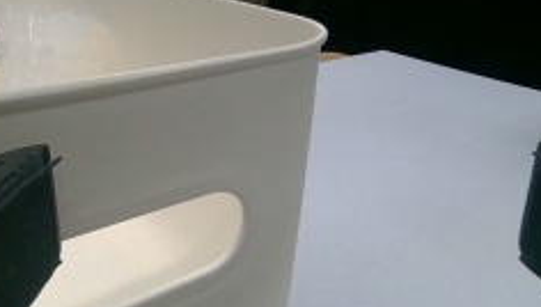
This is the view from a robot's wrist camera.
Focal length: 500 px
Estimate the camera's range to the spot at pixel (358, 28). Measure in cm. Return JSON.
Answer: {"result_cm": 174.8}
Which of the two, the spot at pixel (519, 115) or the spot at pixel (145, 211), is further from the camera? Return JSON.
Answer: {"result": "spot at pixel (519, 115)"}
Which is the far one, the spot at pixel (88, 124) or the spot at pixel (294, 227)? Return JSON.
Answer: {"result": "spot at pixel (294, 227)"}
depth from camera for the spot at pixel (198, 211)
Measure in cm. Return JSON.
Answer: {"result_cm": 25.2}
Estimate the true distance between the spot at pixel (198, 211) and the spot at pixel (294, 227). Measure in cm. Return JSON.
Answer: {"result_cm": 9.5}
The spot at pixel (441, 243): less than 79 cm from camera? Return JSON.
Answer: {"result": true}
